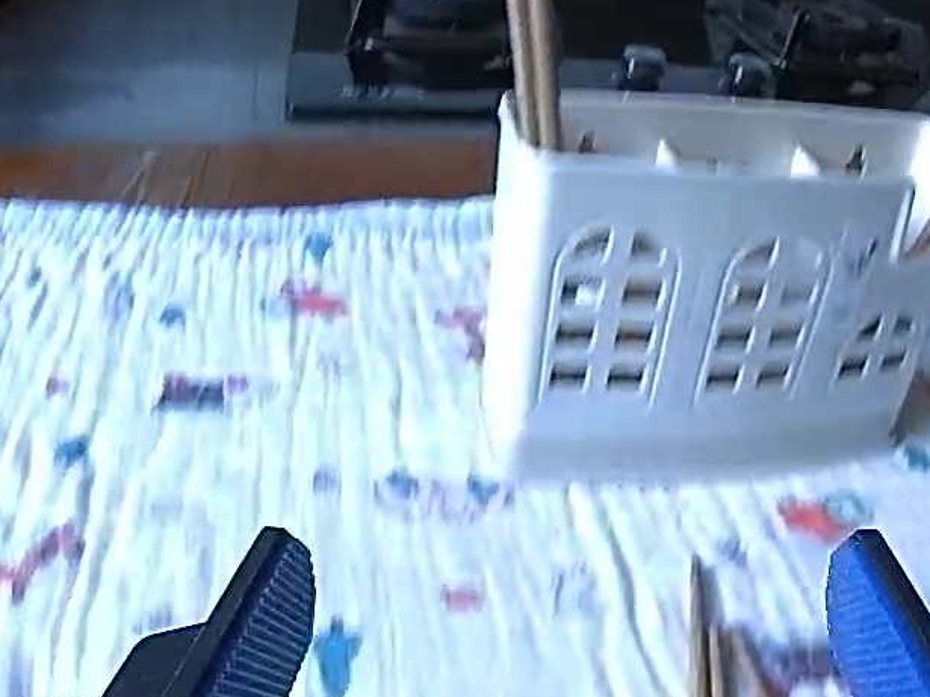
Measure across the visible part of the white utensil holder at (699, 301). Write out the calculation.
Actual size ≈ 15.6 cm
Edges: (711, 477), (729, 102)
Size in pixels = sqrt((729 - 711)^2 + (477 - 102)^2) = 375 px
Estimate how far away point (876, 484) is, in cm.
39.7
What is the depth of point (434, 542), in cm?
34.0
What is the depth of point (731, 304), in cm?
34.2
